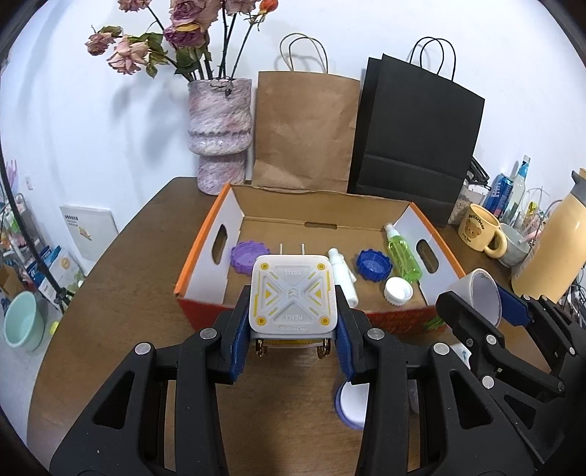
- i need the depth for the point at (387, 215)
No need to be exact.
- Roughly 39 cm.
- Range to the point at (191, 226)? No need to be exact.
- Roughly 36 cm.
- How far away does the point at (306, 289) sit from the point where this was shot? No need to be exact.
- Roughly 10 cm.
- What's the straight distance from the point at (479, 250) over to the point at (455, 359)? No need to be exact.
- Roughly 51 cm.
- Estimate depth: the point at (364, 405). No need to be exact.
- Roughly 16 cm.
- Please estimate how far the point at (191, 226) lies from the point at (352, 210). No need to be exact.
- Roughly 28 cm.
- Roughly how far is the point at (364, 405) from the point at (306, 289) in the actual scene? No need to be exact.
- Roughly 17 cm.
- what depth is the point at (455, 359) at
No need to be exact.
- Roughly 5 cm.
